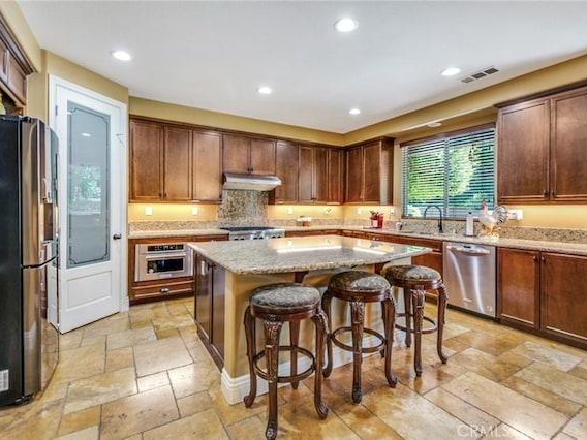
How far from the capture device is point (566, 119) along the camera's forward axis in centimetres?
299

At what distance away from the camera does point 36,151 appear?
194 cm

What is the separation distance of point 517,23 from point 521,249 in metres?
2.04

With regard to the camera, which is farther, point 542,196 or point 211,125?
point 211,125

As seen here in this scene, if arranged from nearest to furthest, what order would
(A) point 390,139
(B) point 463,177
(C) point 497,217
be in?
(C) point 497,217
(B) point 463,177
(A) point 390,139

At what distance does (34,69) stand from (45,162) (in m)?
1.41

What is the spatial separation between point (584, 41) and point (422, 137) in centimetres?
233

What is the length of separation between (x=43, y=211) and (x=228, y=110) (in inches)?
123

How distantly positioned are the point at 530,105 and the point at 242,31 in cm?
305

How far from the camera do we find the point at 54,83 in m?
2.94

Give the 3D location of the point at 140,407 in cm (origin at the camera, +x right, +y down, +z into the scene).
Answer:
(-96, 117, 191)

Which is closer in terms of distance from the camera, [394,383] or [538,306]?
[394,383]

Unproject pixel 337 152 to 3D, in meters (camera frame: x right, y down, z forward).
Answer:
(0.86, -1.33, 6.05)

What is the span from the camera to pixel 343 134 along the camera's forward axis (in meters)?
6.16

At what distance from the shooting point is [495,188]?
3.89 meters

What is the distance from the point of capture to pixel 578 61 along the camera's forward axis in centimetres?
293

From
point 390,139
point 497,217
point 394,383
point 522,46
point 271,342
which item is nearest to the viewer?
point 271,342

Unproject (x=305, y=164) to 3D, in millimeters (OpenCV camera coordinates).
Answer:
(218, -1023, 5675)

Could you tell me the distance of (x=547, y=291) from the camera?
293 cm

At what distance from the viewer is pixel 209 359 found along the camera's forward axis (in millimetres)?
2492

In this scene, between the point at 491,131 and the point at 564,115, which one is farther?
the point at 491,131

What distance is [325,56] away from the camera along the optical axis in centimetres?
293

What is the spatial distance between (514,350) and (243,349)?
2392mm
